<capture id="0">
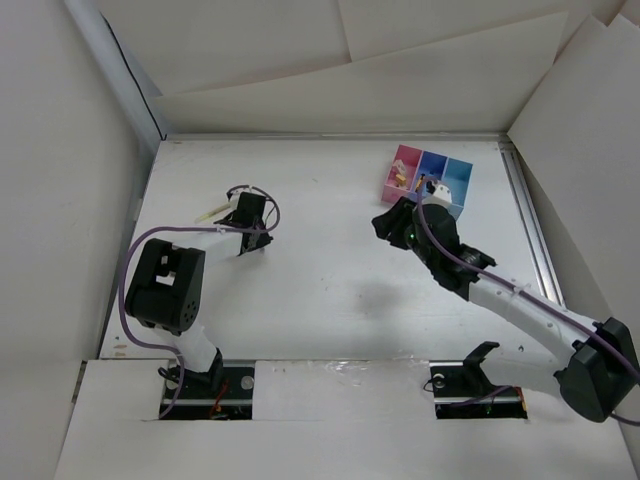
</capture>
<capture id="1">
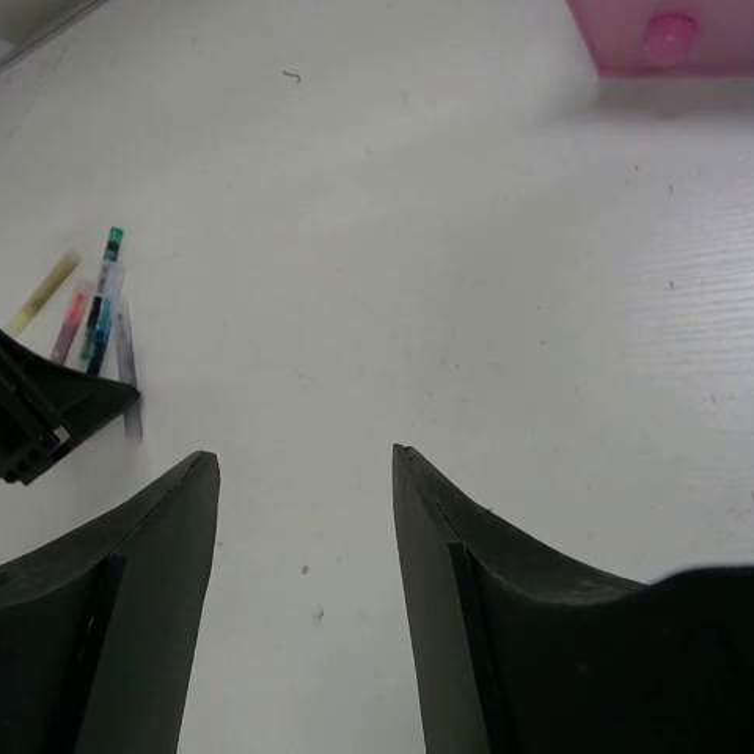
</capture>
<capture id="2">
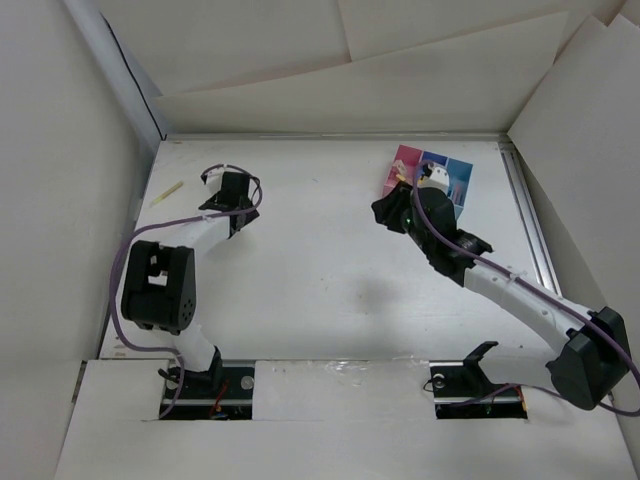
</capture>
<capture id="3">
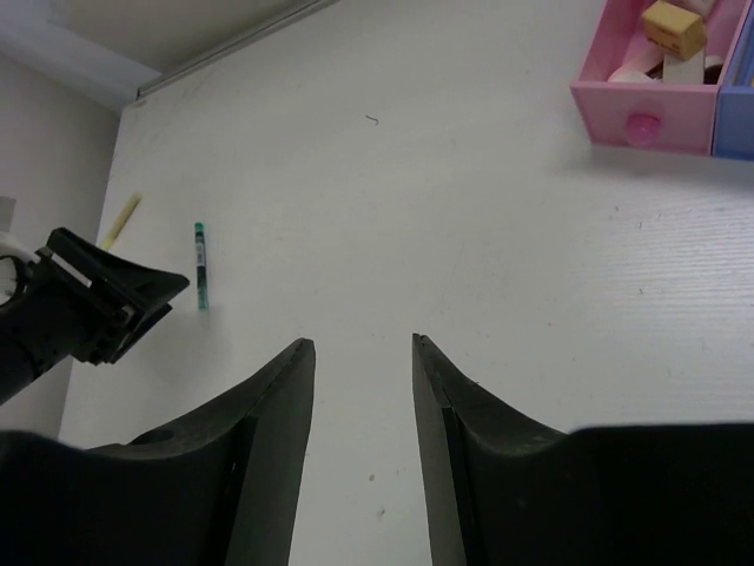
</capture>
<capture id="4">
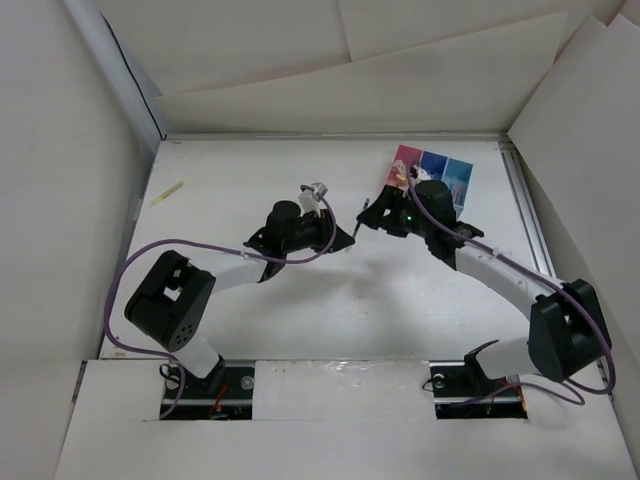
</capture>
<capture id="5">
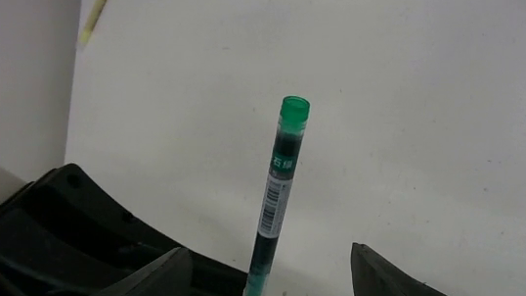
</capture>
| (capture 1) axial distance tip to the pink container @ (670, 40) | 18 centimeters |
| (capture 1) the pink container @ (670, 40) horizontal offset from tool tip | 14 centimeters to the right |
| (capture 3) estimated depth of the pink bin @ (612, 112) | 28 centimeters |
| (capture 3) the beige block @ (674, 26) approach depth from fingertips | 19 centimeters |
